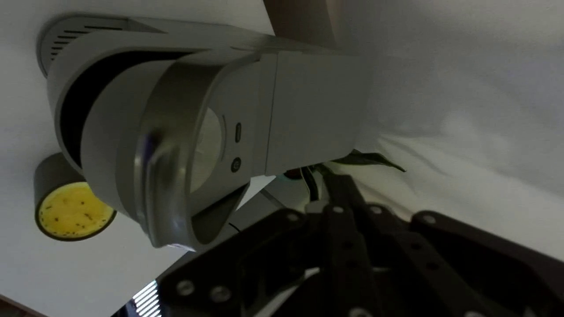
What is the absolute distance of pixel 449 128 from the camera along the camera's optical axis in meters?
0.704

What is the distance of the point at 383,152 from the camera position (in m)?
0.923

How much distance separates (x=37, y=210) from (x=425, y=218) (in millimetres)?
437

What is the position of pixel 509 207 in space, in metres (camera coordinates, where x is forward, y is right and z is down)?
(0.707, 0.497, 0.103)

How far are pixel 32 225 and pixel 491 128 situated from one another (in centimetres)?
81.1

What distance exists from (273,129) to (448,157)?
0.619 meters

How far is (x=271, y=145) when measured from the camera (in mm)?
286

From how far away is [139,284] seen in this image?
0.653 meters

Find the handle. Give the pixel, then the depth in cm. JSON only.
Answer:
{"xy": [172, 141], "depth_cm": 16.2}

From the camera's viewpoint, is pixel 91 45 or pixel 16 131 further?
pixel 16 131

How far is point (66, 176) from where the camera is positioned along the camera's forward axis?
1.352 feet

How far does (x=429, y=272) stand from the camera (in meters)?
0.086

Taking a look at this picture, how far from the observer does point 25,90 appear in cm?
41.5

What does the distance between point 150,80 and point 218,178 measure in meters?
0.097

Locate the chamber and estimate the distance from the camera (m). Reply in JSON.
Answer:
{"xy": [74, 110], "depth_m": 0.202}

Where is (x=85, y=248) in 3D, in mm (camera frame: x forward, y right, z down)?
(551, -335, 150)

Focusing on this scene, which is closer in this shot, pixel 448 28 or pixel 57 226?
pixel 57 226

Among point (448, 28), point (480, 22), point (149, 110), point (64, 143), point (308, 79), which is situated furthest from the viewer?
point (448, 28)

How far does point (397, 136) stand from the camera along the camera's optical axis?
0.839 meters
